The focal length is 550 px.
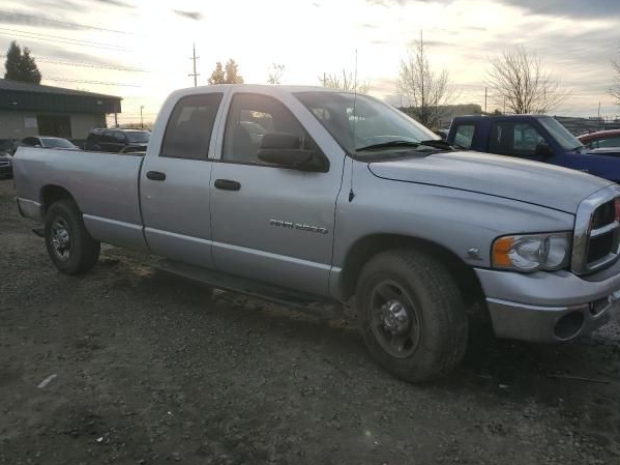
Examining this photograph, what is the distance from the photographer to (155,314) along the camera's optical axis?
4.95 metres

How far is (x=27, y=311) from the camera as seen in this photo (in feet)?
16.5

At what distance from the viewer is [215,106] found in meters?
4.56

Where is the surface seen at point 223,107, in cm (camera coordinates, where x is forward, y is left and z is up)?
(448, 71, 102)

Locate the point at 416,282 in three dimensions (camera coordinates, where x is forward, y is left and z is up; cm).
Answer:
(328, -64, -30)

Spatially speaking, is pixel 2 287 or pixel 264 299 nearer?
pixel 264 299

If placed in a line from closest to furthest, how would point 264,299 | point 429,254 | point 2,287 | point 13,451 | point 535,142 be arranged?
1. point 13,451
2. point 429,254
3. point 264,299
4. point 2,287
5. point 535,142

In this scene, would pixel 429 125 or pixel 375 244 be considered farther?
pixel 429 125

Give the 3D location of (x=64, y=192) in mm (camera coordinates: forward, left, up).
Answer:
(6119, 2737, 450)

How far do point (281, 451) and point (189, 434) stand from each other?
1.75 ft

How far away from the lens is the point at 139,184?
4.95m

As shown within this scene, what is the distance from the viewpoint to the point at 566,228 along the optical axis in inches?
117

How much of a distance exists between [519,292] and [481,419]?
0.77 meters

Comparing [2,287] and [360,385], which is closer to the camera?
[360,385]

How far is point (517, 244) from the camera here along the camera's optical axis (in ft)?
9.75

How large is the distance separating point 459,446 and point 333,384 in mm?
956

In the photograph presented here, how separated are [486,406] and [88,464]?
2234mm

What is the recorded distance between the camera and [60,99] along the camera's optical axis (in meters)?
42.8

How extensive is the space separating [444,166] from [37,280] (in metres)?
4.71

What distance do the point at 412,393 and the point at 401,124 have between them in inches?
85.8

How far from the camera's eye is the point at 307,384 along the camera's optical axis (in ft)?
11.7

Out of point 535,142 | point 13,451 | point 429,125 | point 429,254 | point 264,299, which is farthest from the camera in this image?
point 429,125

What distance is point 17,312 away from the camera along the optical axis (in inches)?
197
